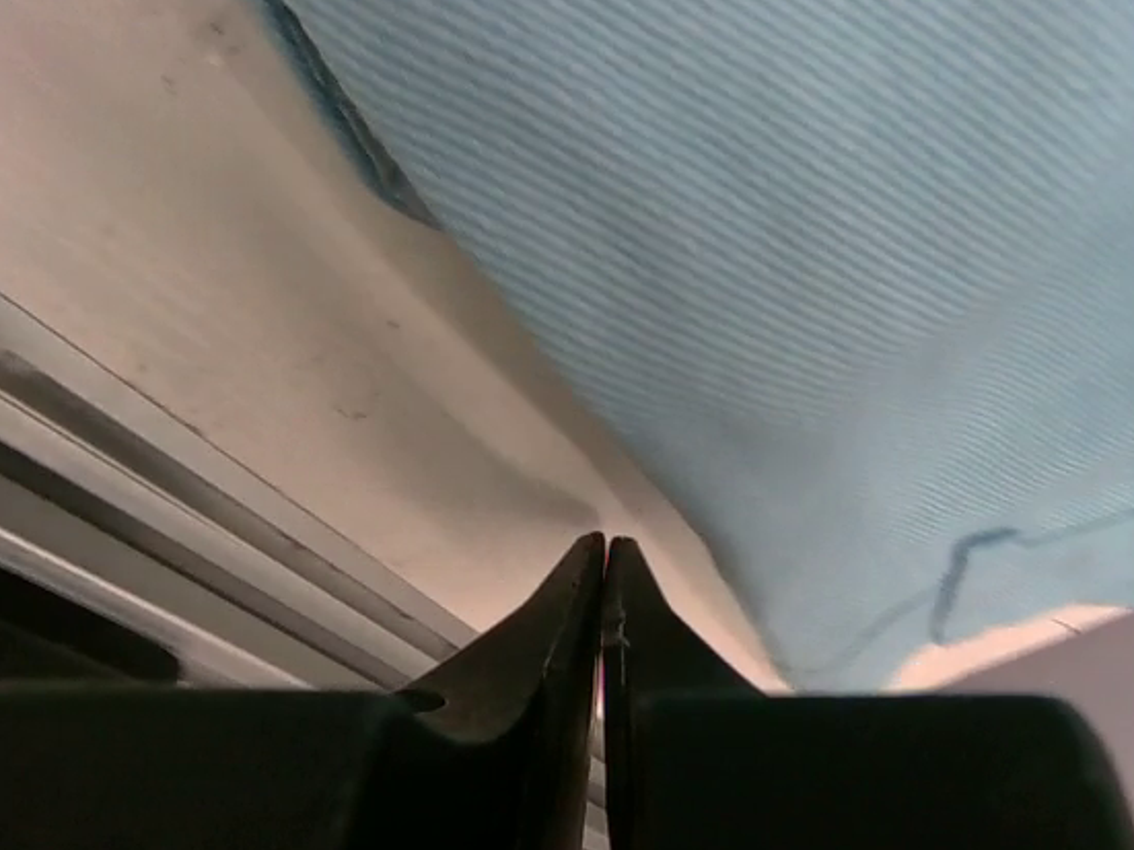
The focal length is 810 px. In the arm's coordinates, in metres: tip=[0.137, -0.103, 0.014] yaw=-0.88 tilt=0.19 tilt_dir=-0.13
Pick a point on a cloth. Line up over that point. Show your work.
Cloth: pixel (906, 254)
Going straight down, the gripper lands at: (600, 522)
Error right in the picture ~ 0.031 m
Error up in the picture ~ 0.073 m
Picture right, in the arm's axes = (cos(yaw), sin(yaw)) = (cos(-0.88), sin(-0.88)) = (0.637, -0.771)
Picture up, in the arm's axes = (-sin(yaw), cos(yaw)) = (0.771, 0.637)
Move = error right * picture right + error up * picture up = 0.031 * (0.637, -0.771) + 0.073 * (0.771, 0.637) = (0.076, 0.023) m
Goal = tip + move = (0.137, -0.103) + (0.076, 0.023) = (0.213, -0.080) m
Length of the move = sqrt(0.076**2 + 0.023**2) = 0.079 m
Lined up already (within 0.02 m)? 0.079 >= 0.02, so no
